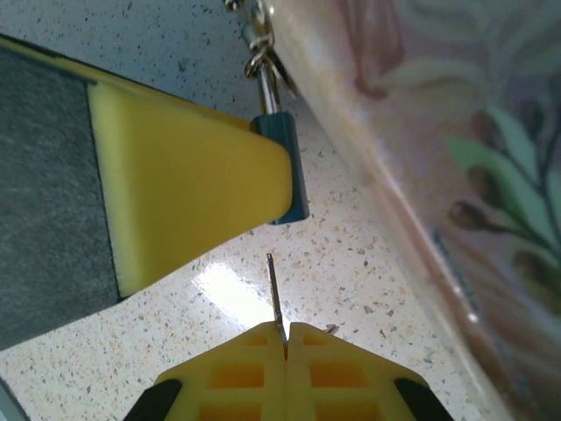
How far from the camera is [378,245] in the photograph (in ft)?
0.510

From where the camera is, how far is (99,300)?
0.185 feet

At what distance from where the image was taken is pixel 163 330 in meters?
0.204

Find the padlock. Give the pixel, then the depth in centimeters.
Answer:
(293,167), 7.6 centimeters

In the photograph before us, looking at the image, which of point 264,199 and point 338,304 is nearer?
point 264,199

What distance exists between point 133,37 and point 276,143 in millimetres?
200

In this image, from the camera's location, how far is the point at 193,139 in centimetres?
5.8

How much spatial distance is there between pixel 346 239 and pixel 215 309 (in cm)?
8.4

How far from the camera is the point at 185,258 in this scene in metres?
0.061

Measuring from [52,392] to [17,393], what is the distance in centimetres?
4.1

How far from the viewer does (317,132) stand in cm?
16.7

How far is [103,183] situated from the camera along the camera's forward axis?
5.2cm

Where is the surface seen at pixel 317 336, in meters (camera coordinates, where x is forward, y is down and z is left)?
(0.082, 0.029, -0.009)

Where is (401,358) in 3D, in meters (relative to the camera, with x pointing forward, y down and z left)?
(0.151, 0.064, -0.053)

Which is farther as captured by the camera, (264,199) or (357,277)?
(357,277)

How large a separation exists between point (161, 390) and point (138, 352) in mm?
175

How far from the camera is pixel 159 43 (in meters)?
0.209

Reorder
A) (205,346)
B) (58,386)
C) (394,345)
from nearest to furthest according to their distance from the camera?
(394,345) < (205,346) < (58,386)

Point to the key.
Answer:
(274,289)
